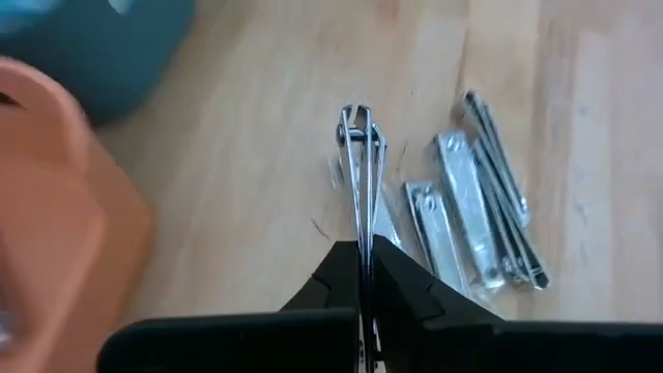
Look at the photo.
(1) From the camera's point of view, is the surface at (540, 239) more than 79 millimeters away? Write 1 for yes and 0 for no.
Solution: 1
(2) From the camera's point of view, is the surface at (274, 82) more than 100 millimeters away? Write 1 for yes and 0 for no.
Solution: 1
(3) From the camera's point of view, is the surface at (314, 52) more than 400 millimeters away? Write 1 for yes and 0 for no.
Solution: 0
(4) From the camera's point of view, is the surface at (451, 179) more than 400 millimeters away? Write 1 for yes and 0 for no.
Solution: 0
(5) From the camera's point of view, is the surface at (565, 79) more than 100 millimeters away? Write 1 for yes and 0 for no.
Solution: 1
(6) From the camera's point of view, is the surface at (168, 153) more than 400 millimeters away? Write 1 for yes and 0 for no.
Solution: 0
